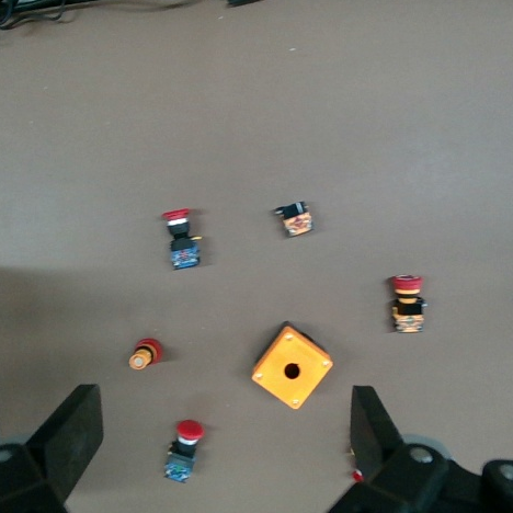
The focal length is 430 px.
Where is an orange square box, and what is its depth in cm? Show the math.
Position in the image: (294, 365)
Edge pixels: (272, 394), (312, 340)
Size in pixels = sqrt((312 - 272)**2 + (394 - 340)**2) = 67 px
Actual size ~ 8.6 cm
Distance = focal length * actual size / size in pixels = 430 * 8.6 / 67 = 55.2 cm
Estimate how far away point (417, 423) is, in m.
0.607
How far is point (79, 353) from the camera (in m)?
0.612
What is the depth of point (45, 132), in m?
0.587
